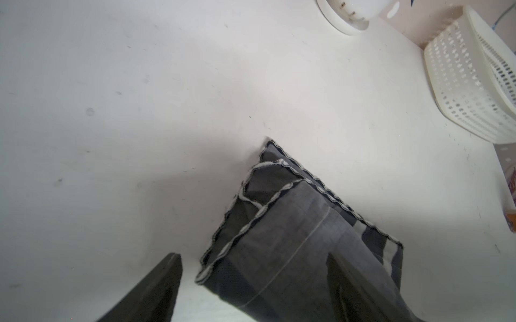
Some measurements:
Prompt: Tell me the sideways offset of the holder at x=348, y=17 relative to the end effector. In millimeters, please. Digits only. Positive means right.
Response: +148

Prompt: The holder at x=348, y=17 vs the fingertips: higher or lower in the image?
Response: higher

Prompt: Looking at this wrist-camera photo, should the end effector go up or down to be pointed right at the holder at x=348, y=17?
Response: up

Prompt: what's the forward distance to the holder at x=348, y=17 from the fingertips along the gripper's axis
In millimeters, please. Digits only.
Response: 287

